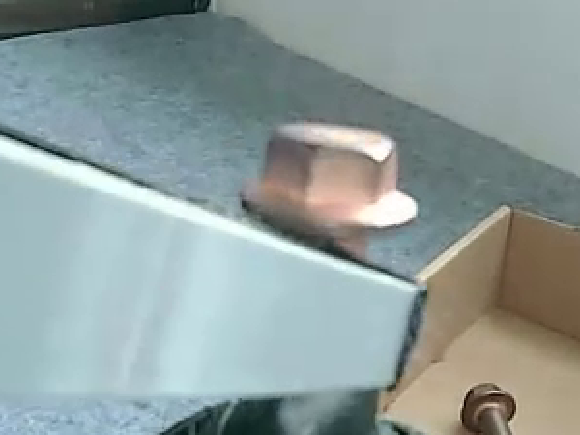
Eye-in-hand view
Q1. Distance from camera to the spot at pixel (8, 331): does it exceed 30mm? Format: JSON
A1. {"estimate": true}

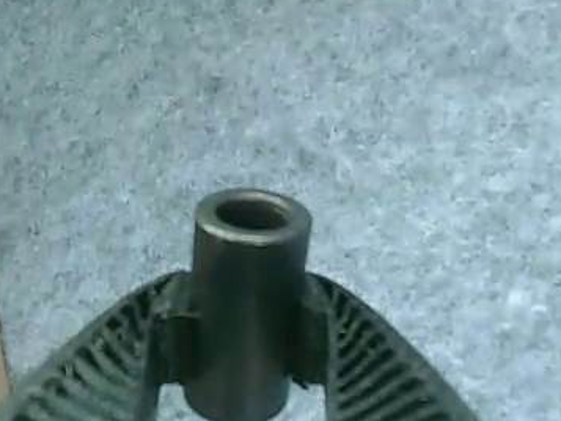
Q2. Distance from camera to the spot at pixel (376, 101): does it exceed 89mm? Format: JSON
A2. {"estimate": true}

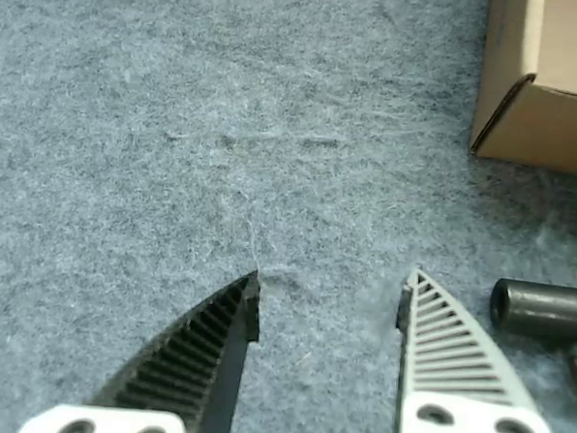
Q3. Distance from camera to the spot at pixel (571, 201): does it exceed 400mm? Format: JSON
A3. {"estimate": false}

